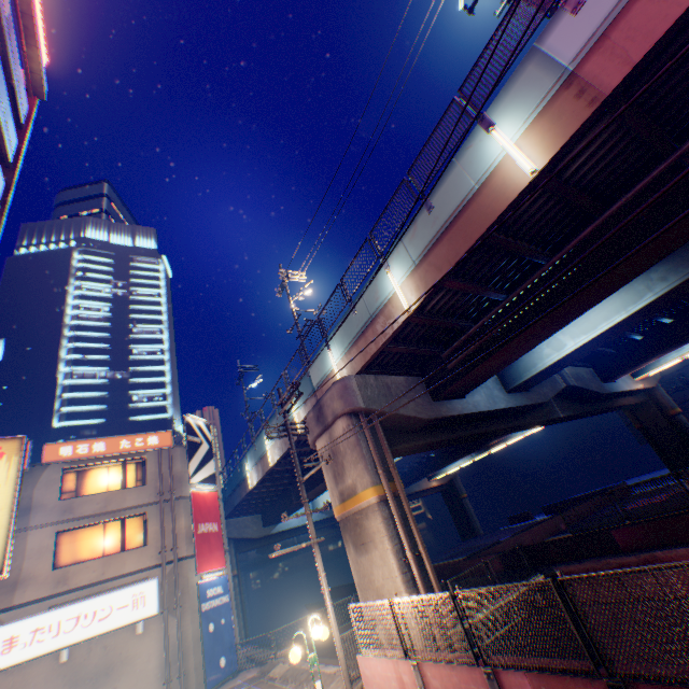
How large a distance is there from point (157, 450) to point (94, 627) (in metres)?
7.96

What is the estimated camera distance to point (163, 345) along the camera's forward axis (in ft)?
178

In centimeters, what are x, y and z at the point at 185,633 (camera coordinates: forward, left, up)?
(1616, 745, -1356)

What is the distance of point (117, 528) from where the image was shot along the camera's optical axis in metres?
17.7

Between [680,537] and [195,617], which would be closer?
[680,537]

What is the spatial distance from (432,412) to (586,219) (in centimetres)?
866

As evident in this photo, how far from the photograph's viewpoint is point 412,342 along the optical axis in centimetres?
1362

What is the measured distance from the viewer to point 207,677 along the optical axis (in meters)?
16.0

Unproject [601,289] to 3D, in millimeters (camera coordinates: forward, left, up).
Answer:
(10711, -7983, 1724)

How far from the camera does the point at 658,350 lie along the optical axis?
2144cm

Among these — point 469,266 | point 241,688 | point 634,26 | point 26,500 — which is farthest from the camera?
point 26,500

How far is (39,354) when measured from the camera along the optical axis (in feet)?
150

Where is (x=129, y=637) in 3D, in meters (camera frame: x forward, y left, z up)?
(15.28, 9.53, -13.01)

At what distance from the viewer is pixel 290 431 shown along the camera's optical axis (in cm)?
1358

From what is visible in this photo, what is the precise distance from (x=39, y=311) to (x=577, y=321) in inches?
2493

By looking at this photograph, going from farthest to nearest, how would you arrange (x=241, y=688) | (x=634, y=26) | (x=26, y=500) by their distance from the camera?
(x=26, y=500) > (x=241, y=688) > (x=634, y=26)

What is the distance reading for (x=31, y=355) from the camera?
45.2 meters

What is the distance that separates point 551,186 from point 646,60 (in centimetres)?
251

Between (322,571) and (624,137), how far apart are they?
1462 cm

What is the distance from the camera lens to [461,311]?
12.5 m

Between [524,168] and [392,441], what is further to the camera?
[392,441]

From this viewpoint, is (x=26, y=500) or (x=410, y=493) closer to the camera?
(x=26, y=500)

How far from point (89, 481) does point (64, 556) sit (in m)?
3.39
